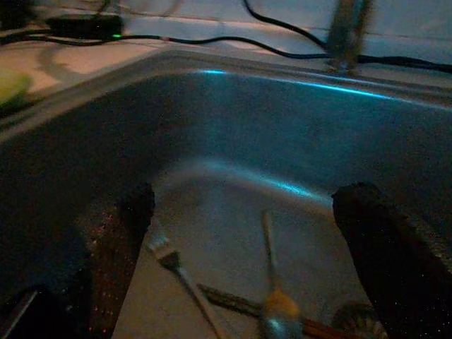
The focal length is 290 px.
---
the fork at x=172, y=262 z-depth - 348 millimetres
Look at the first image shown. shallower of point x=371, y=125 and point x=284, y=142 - Point x=371, y=125
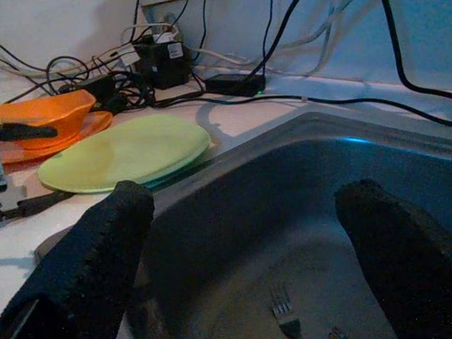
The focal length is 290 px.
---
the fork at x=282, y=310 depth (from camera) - 371 millimetres
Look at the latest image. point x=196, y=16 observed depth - 696 millimetres
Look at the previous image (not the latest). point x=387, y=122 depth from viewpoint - 323 millimetres
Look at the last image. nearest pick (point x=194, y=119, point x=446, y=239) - Point x=446, y=239
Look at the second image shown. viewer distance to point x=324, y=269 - 410 millimetres
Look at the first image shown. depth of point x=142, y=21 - 513 millimetres
